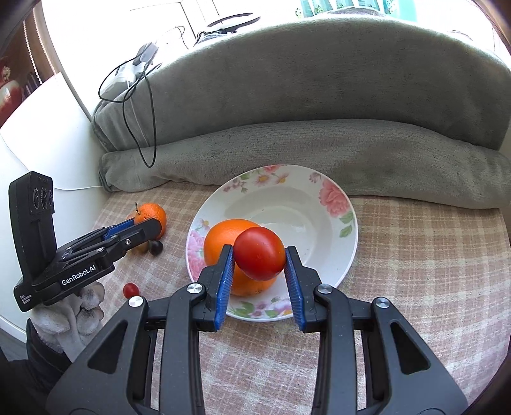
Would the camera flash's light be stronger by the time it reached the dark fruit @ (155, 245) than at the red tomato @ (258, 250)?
no
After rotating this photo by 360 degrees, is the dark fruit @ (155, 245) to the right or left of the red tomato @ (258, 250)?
left
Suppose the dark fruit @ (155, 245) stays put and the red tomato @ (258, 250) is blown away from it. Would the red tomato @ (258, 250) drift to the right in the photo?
yes
